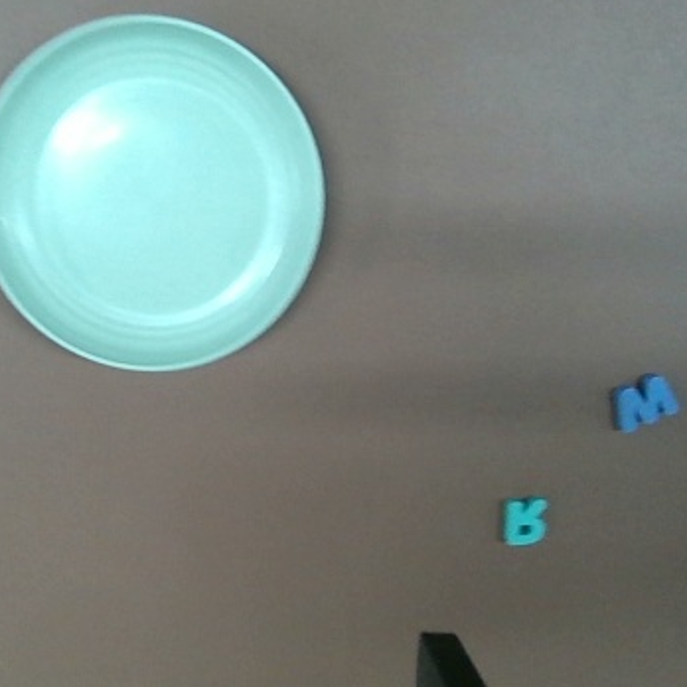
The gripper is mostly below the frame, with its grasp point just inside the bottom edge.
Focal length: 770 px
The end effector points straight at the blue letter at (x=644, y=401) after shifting 0.280 m to the right and 0.017 m up.
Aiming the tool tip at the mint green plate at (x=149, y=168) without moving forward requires 0.045 m to the left and 0.162 m up.
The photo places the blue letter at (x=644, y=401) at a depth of 0.510 m.
